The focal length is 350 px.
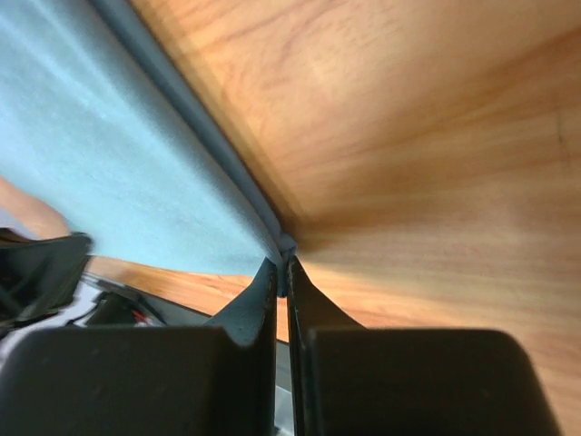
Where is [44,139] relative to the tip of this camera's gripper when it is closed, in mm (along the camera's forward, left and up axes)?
(39, 130, 62)

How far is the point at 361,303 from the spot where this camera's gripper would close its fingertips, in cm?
3.8

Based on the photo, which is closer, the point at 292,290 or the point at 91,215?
the point at 292,290

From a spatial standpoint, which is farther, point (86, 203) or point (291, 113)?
point (86, 203)

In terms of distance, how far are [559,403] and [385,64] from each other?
0.443ft

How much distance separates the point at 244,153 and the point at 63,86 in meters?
0.08

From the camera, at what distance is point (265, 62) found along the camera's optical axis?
8.6 cm

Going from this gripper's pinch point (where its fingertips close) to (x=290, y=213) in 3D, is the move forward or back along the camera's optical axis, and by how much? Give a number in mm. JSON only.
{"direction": "back", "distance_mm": 19}

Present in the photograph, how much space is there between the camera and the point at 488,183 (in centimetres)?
7.7

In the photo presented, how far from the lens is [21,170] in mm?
256

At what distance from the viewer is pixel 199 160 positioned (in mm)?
120

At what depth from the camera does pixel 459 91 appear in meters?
0.07

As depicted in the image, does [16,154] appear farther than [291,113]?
Yes

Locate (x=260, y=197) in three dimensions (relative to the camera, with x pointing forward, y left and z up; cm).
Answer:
(12.9, 1.0, 0.7)

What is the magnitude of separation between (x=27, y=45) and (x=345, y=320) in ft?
0.47

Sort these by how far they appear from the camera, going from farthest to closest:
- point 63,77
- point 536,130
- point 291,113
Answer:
point 63,77, point 291,113, point 536,130

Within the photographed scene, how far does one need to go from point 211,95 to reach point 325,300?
0.226 feet

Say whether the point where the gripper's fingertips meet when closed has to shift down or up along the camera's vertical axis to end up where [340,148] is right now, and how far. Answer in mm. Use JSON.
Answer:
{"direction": "up", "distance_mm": 38}

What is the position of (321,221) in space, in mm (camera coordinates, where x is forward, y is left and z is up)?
(123, -12, -2)

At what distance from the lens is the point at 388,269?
0.12 metres

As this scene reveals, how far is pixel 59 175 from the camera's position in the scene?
0.731 ft

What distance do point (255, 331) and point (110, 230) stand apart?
22.4 cm

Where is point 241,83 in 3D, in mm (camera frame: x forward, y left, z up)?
(96, 12, 36)

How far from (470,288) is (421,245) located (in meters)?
0.02

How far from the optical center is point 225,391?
3.5 cm

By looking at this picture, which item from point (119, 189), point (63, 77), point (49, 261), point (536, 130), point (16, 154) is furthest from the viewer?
point (49, 261)

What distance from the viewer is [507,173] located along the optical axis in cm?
7.3
